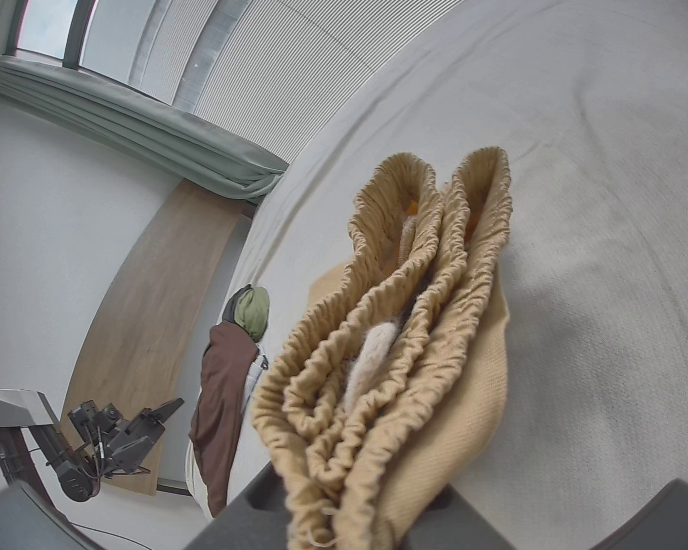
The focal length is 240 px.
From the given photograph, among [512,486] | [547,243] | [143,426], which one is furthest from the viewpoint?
[143,426]

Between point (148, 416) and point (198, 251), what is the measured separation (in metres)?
0.935

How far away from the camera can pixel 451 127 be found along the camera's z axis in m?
0.249

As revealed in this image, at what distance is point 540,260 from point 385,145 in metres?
0.319

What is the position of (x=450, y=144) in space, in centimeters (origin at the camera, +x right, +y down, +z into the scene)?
(11.8, -14.8, 23.8)

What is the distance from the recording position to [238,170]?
1174 millimetres

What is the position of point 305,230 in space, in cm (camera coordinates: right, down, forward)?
(-8.1, -9.4, 49.6)

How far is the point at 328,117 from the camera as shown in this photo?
3.528 ft

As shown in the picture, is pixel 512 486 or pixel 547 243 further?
pixel 547 243

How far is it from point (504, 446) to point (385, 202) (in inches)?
5.71

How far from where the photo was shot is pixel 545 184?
5.30 inches

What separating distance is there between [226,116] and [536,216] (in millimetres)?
1414

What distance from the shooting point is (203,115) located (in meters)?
1.025

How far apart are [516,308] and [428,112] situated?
0.320 meters

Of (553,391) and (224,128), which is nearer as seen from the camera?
(553,391)

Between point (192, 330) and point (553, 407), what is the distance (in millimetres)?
1076

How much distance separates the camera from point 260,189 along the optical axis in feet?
4.063

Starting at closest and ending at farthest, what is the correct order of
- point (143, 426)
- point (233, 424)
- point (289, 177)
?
point (143, 426), point (233, 424), point (289, 177)

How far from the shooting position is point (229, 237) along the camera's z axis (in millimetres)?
1180

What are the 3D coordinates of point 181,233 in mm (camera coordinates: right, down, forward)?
(-791, -217, 1028)

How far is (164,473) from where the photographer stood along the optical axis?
0.545 meters

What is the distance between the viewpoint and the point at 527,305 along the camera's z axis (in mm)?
121

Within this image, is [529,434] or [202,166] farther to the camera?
[202,166]
